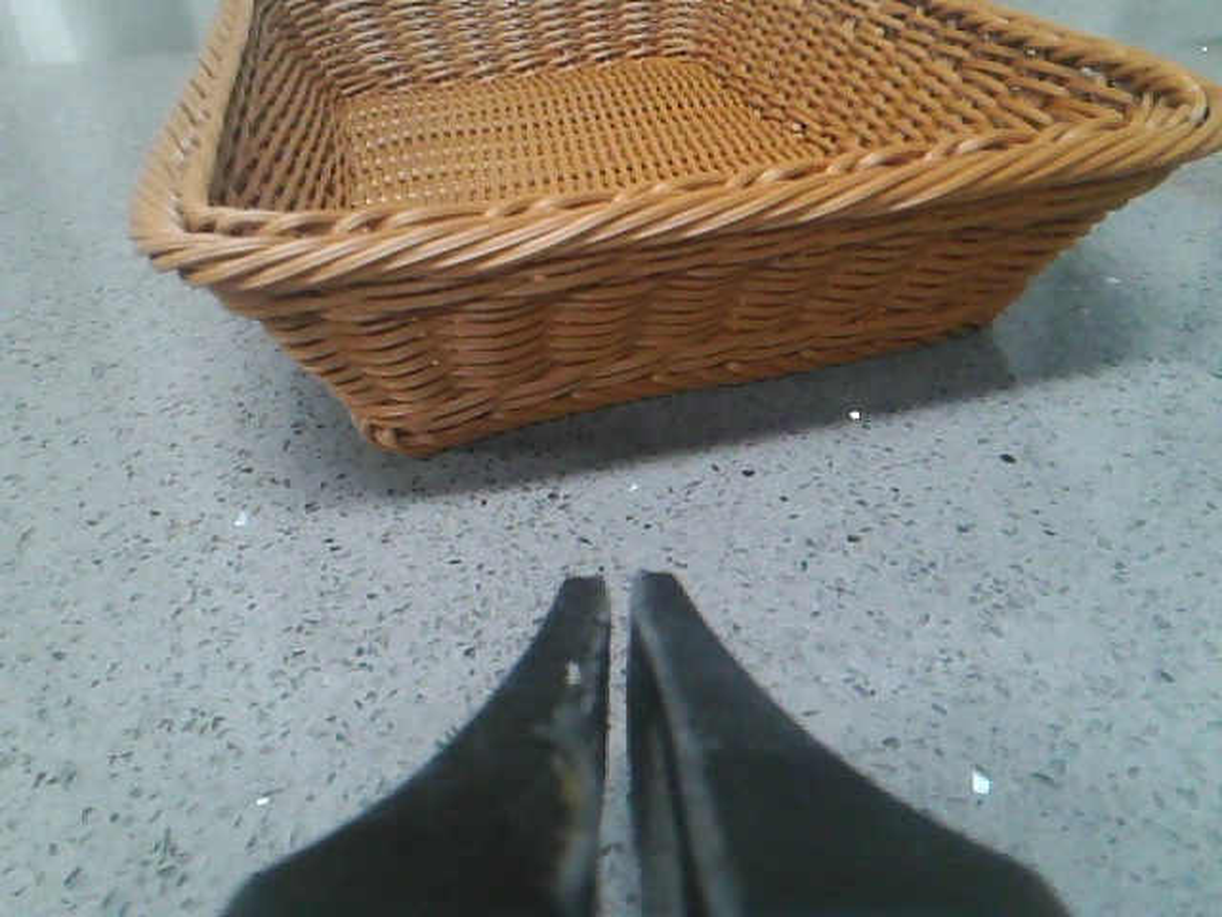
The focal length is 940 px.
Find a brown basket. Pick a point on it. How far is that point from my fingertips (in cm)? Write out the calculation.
Where the fingertips would meet: at (608, 687), depth ≈ 11.6 cm
Brown basket: at (503, 214), depth ≈ 17.3 cm
Forward = object depth − fingertip depth = 17.3 − 11.6 = 5.7 cm
Right of the fingertips ≈ -2.0 cm
Down from the fingertips ≈ -7.1 cm
Straight-line distance = √(forward² + right² + down²) = √(5.7² + (-2.0)² + (-7.1)²) = 9.3 cm
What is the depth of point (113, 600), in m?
0.188
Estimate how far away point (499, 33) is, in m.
0.444
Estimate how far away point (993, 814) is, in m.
0.143
